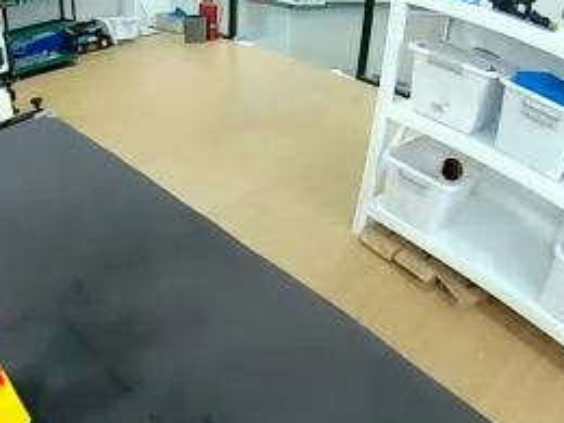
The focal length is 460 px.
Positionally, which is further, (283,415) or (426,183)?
(426,183)

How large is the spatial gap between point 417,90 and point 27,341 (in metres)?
1.347

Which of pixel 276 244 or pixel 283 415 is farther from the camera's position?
pixel 276 244

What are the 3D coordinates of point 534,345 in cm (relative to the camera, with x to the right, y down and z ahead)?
(88.9, 42.1, 137.0)

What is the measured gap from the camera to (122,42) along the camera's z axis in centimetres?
386.2

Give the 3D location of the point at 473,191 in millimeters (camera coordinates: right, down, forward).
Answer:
(795, -105, 1794)

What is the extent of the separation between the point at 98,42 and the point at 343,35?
2.024 metres

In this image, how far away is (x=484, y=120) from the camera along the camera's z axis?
134.3 cm

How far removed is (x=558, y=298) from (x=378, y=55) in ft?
7.953

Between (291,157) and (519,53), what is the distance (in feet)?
3.898

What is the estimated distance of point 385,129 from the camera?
1.546m

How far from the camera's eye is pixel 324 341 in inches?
16.72

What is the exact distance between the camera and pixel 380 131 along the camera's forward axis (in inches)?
61.45

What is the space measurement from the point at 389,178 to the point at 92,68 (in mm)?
2709

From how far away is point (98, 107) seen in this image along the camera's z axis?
103.47 inches

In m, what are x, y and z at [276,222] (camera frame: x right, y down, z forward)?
(-0.021, 0.042, 1.806)

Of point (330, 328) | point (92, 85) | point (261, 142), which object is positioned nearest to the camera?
point (330, 328)

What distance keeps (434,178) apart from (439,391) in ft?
3.838

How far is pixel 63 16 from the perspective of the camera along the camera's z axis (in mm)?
3457

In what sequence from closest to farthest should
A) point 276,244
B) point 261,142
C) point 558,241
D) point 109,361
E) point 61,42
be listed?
point 109,361, point 558,241, point 276,244, point 261,142, point 61,42

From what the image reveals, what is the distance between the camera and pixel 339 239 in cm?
174.6

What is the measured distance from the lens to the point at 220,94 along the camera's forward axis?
2.872 meters

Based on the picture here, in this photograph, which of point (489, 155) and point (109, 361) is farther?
point (489, 155)
